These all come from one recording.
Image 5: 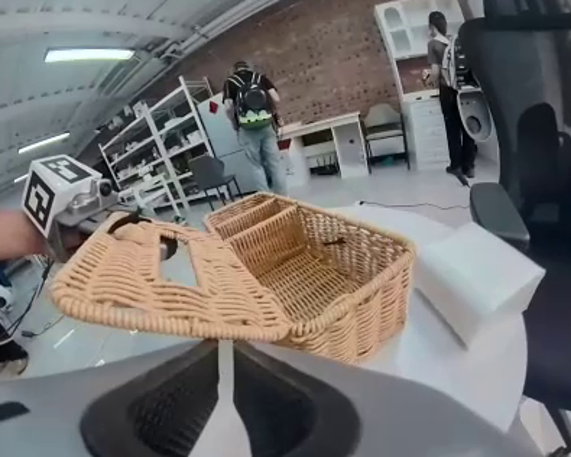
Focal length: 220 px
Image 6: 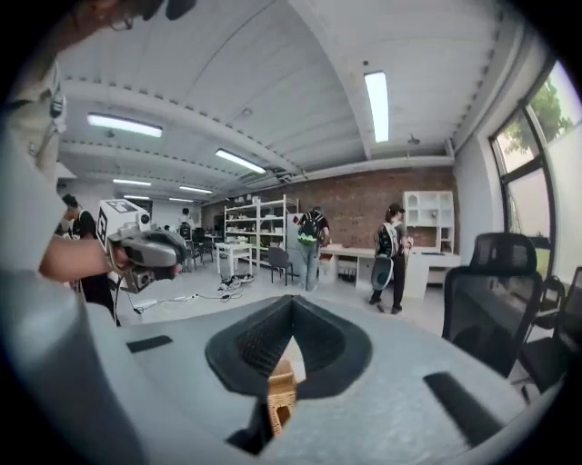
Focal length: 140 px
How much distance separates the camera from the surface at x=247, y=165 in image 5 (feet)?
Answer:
10.0 ft
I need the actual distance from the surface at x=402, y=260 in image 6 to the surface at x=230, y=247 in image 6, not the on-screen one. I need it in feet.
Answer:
10.1 ft
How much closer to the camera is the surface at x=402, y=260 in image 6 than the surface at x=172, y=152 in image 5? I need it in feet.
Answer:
5.6 ft
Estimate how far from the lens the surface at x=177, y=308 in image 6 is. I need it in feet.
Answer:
4.8 ft
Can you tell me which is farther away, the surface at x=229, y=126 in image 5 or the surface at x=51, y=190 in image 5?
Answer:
the surface at x=229, y=126 in image 5
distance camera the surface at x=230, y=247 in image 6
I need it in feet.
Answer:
9.0 ft
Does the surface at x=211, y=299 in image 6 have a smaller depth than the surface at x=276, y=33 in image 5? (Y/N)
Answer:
Y
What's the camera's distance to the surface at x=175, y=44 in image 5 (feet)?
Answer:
8.1 ft
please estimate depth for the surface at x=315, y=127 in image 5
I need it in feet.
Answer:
8.7 ft
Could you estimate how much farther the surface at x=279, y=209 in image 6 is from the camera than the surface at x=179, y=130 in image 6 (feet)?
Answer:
8.2 ft
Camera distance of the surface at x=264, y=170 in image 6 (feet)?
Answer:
9.8 ft
